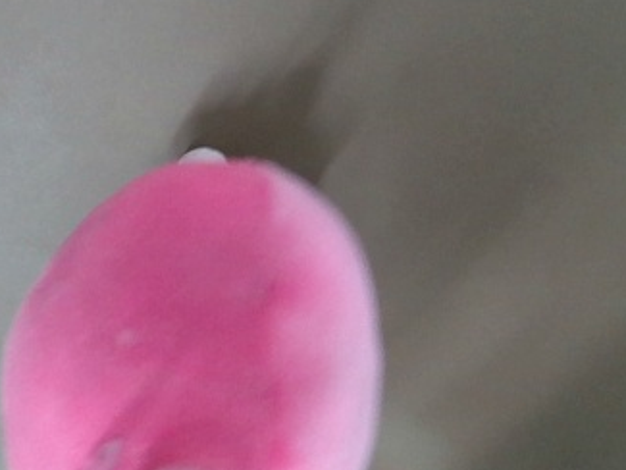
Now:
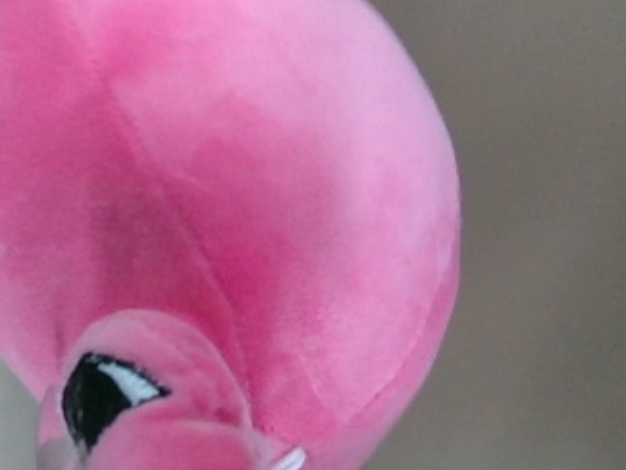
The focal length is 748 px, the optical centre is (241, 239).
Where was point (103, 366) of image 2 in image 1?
moved
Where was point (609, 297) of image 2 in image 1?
[593, 170]
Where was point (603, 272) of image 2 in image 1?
[599, 140]
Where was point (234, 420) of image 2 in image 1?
moved
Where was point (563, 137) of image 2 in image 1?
out of view
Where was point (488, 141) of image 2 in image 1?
out of view
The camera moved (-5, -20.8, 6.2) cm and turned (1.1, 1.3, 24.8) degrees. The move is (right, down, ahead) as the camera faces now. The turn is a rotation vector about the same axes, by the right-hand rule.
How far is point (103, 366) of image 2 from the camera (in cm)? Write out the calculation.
Match in image 1: it moved, so can't triangulate
Estimated depth ≈ 14.2 cm
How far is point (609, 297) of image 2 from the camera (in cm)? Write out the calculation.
Match in image 1: (593, 170)
Lens distortion: small
With the camera's turn undone = (593, 170) rotated by (-1.1, -1.3, -24.8) degrees = (515, 49)
Disparity in y = 49 − 297 = -248 px
Pixels from centre = 49 − 239 = -190 px
Depth = (focal length × move down − pixels from centre × move ahead) ÷ disparity = (748 × (-20.8) − (-190) × 6.2) ÷ (-248) = (-15558.4 − (-1178)) ÷ (-248) = -14380.4 ÷ (-248) = 58.0 cm
